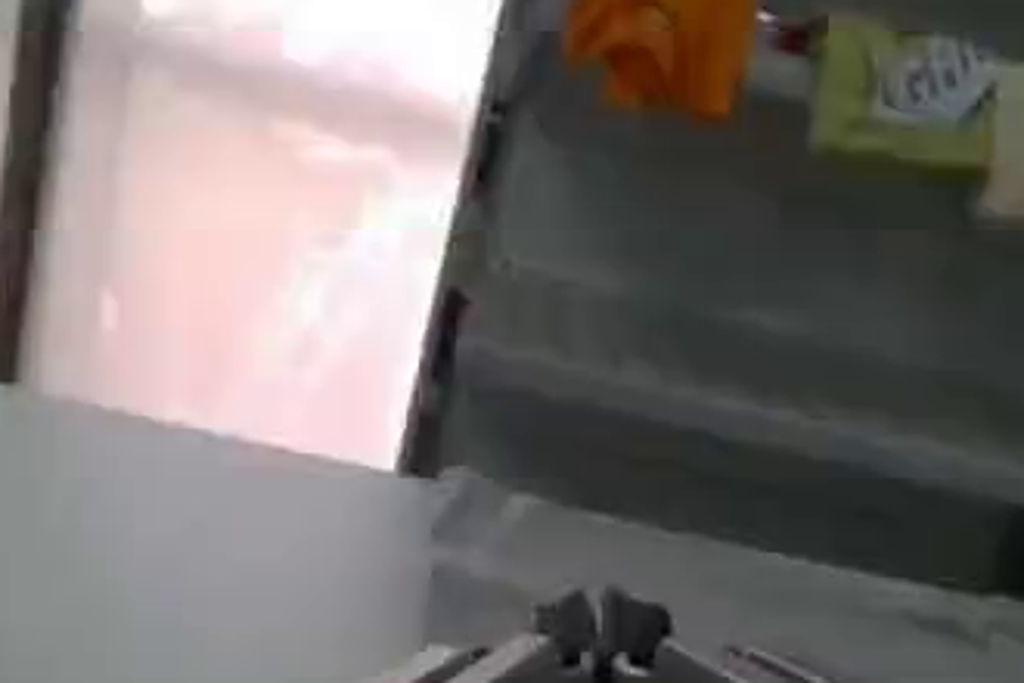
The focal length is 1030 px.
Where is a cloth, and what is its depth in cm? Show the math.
Position in the image: (665, 7)
Edge pixels: (570, 16), (750, 46)
Size in the image = √((750 - 570)² + (46 - 16)²) = 182 px
Real size ≈ 18.1 cm
Depth = focal length × real size / size in the image = 1030 × 18.1 / 182 = 102.4 cm
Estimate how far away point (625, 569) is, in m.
0.513
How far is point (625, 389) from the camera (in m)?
1.104
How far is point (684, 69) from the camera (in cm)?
100.8
